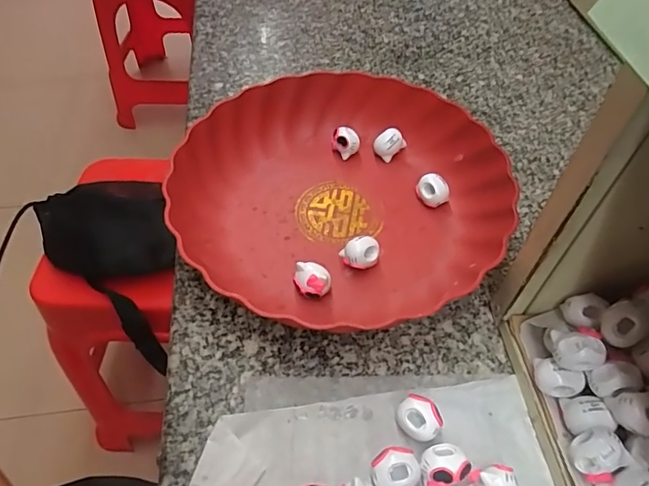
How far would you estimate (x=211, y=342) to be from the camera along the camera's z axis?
1.040 ft

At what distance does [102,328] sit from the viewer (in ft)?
2.181

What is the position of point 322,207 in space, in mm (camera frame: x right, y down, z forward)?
(-2, -28, 388)

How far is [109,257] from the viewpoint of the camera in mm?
623

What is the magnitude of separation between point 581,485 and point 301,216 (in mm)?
248

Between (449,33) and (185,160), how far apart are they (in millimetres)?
367

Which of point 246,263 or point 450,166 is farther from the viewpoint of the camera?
point 450,166

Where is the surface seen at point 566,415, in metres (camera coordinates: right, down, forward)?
(0.131, 0.093, 0.262)

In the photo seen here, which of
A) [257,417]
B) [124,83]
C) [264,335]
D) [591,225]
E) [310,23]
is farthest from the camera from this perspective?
[124,83]

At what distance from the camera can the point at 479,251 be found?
1.104 feet

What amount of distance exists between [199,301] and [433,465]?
0.598 ft

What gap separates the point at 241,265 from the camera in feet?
1.147

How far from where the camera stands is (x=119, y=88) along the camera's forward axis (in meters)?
1.586

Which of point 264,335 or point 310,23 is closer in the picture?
point 264,335

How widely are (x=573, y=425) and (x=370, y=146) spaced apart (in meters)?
0.271

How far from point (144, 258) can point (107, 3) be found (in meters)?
1.153

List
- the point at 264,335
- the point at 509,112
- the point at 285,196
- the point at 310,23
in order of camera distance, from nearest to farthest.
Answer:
the point at 264,335 → the point at 285,196 → the point at 509,112 → the point at 310,23

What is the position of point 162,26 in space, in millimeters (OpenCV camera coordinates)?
(-626, -840, 1875)

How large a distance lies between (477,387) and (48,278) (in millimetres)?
584

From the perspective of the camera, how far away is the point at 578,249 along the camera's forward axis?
0.251 meters

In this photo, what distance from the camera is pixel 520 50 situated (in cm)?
54.0

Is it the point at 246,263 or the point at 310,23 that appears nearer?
the point at 246,263

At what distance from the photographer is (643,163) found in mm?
204
